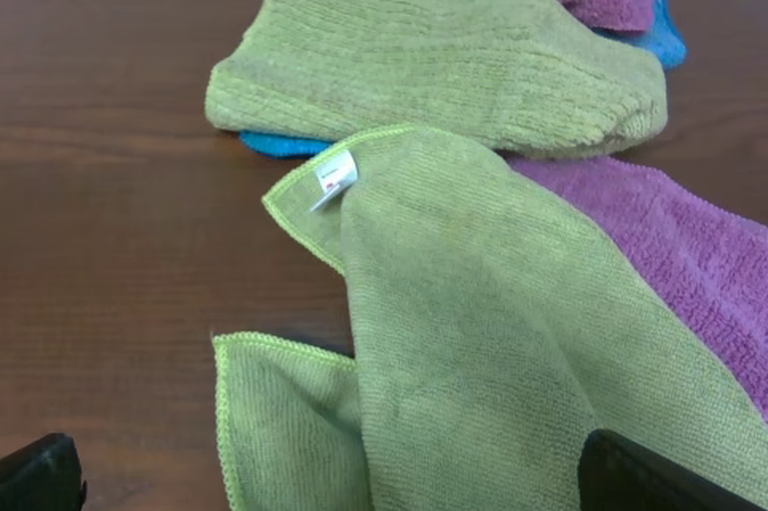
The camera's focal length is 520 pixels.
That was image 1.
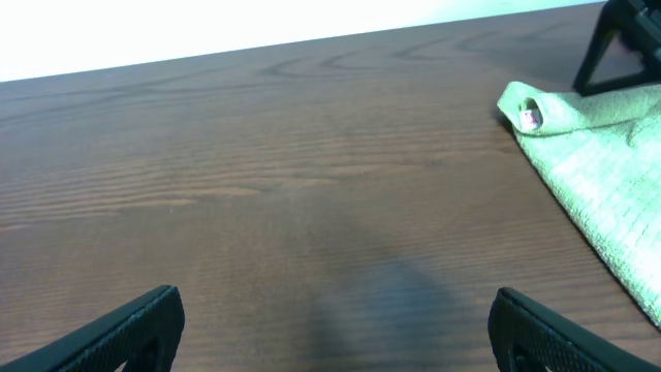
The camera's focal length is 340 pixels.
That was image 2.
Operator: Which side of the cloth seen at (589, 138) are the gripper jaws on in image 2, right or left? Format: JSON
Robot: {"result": "left"}
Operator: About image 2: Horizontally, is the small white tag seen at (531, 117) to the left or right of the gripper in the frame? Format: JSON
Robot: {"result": "right"}
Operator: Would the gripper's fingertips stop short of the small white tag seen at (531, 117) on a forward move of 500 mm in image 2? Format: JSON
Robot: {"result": false}
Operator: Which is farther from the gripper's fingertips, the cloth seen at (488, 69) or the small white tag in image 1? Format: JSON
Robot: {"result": "cloth"}
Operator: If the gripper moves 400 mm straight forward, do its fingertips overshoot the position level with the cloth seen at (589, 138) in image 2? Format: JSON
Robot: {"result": true}
